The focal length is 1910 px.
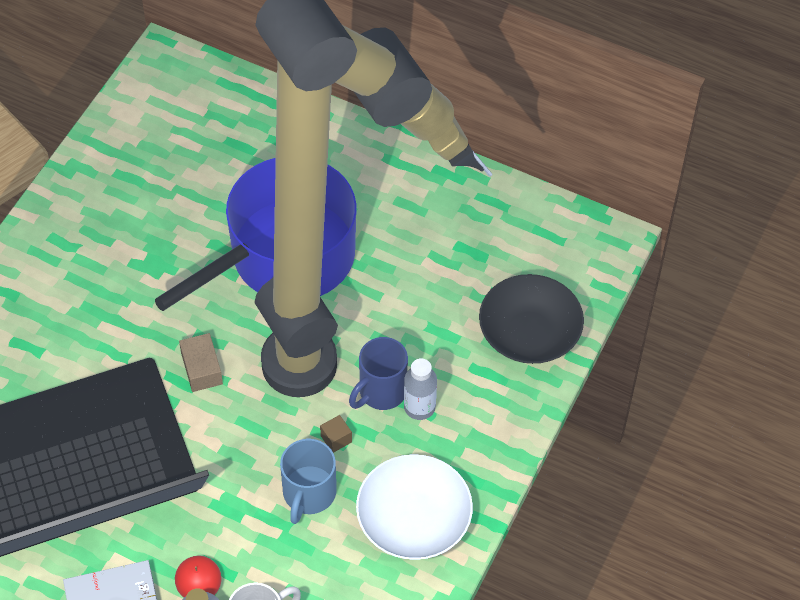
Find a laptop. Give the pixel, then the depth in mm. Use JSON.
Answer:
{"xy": [89, 455], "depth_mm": 2813}

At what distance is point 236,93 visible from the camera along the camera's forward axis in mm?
3192

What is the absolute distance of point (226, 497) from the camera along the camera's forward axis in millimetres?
2792

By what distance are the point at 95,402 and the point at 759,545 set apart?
135.4cm

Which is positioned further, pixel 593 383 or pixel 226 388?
pixel 593 383

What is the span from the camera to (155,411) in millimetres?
2854

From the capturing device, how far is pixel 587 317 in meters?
2.963

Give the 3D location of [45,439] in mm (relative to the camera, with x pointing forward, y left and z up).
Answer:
(2827, 524, -206)

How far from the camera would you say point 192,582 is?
265.8 centimetres

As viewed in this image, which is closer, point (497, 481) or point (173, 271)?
point (497, 481)

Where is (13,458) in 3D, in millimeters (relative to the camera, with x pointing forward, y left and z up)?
(2809, 568, -233)

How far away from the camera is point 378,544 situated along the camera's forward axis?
2724mm

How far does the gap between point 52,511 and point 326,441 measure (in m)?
0.411

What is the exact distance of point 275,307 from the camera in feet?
9.000

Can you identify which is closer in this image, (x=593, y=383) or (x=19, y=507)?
(x=19, y=507)

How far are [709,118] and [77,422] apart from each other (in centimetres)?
178.2

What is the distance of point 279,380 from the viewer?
285.8 cm

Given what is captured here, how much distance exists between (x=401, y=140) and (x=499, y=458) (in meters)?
0.605

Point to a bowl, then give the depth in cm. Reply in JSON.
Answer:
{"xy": [531, 318], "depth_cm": 295.7}
